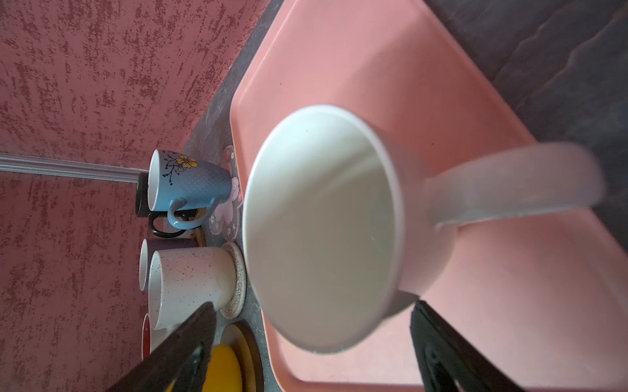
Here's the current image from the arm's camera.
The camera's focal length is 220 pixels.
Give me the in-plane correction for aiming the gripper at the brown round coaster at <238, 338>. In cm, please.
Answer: 9.2 to the left / 21.0 down
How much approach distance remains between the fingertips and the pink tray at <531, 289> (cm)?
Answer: 1.3
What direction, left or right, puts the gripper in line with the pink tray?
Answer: right
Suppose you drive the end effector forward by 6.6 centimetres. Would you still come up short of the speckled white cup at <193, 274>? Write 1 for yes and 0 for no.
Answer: 1
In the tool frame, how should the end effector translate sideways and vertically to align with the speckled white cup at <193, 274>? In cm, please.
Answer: 14.4 to the left / 12.6 down
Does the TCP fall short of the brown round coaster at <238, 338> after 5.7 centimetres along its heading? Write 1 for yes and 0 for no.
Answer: 1
